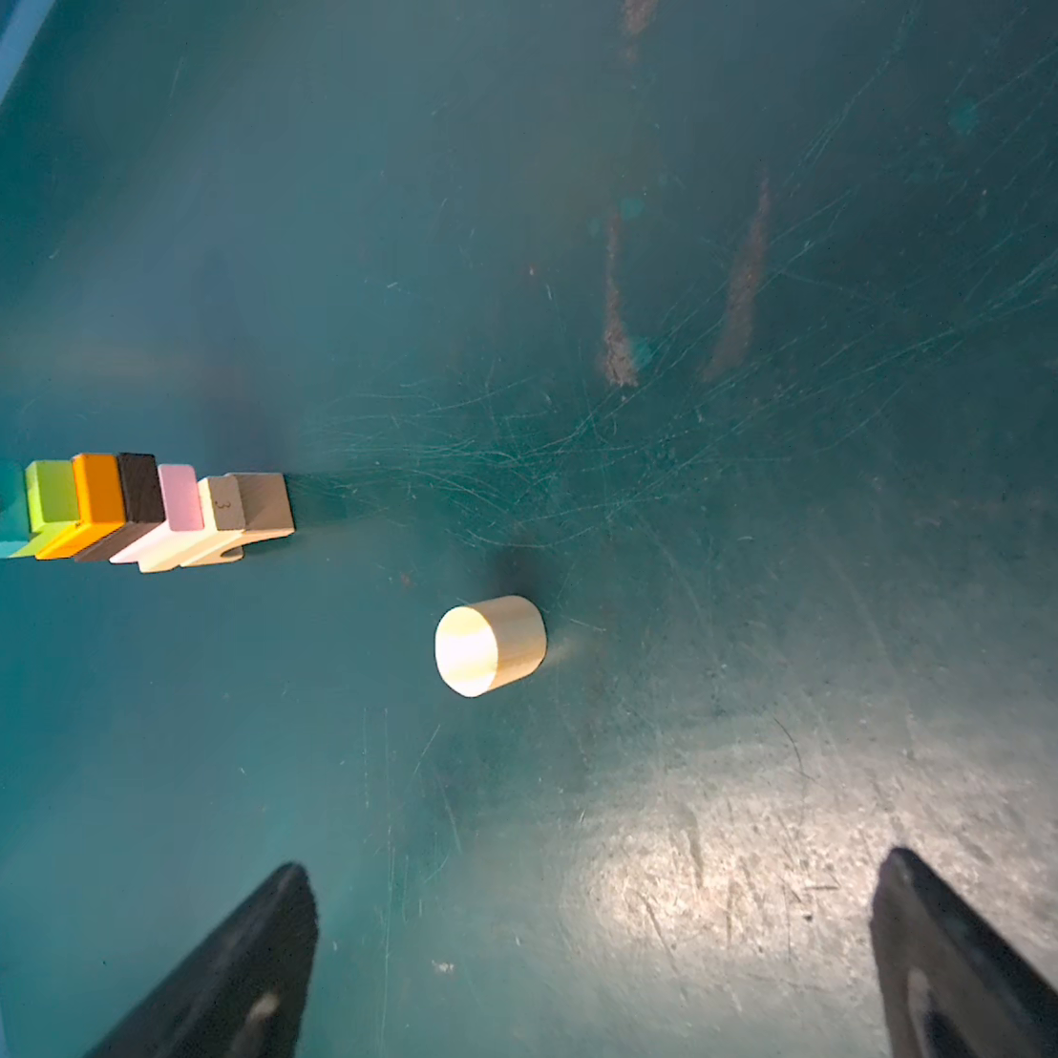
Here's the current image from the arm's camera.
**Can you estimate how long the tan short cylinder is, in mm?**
41

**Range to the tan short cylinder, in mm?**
226

